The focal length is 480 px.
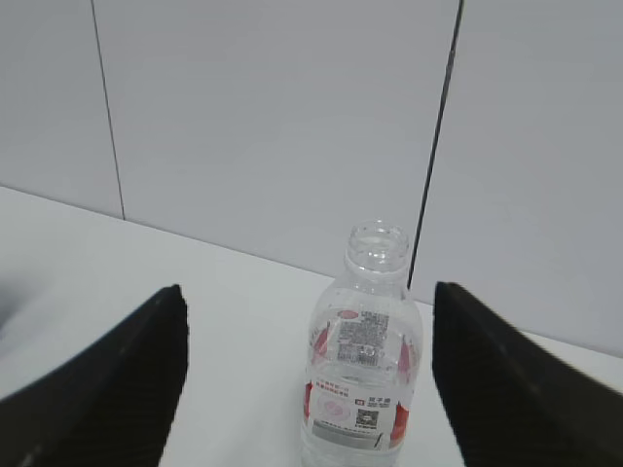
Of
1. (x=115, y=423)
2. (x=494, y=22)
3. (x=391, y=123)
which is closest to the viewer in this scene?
(x=115, y=423)

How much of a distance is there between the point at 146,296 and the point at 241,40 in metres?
0.29

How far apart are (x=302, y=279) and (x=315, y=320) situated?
1.045 feet

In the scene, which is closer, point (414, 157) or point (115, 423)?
point (115, 423)

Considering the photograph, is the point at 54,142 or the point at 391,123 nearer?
the point at 391,123

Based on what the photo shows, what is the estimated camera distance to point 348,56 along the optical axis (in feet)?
1.48

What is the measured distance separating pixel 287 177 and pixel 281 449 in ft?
0.92

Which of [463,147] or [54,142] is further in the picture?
[54,142]

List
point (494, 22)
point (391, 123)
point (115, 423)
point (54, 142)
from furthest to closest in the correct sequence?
point (54, 142) → point (391, 123) → point (494, 22) → point (115, 423)

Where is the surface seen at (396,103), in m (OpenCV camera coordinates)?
(0.079, -0.106, 0.453)

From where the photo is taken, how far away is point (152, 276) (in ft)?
1.85

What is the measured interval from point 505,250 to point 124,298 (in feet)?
1.33

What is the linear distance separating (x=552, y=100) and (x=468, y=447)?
1.240ft

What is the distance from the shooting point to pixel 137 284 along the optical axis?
1.811 feet

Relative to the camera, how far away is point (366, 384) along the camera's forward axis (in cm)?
24.2

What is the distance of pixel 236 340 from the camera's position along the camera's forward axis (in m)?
0.48

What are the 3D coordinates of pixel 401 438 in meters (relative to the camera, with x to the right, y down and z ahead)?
(0.049, 0.124, 0.268)

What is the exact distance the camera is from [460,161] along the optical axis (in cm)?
45.6

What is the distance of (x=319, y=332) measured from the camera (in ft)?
0.83

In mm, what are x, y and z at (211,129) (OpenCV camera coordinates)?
(-118, -99, 552)

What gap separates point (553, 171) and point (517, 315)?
16.6cm

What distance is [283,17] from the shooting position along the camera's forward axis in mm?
459

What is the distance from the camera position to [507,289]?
49.9 cm
